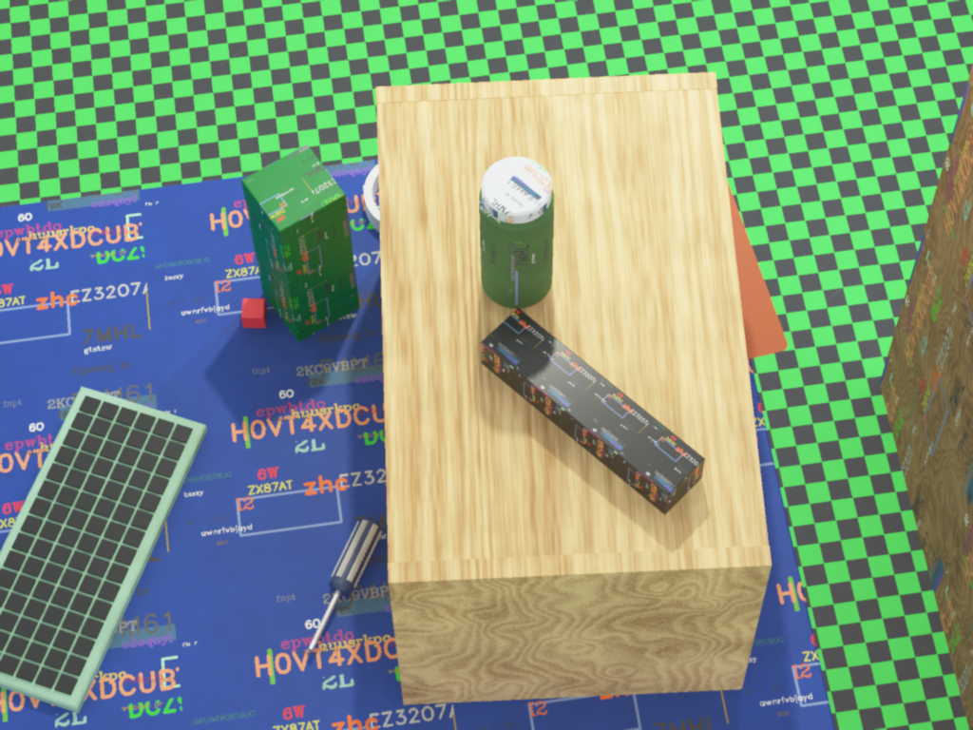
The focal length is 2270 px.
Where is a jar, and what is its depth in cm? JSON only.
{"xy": [516, 232], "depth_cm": 180.1}
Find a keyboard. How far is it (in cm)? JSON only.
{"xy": [86, 542], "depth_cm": 209.6}
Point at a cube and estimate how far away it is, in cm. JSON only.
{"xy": [254, 313], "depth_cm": 220.6}
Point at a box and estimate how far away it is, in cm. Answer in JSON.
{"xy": [302, 241], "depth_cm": 207.4}
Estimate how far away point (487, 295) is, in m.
1.910
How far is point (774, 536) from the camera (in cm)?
210.9
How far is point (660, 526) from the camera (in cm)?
181.4
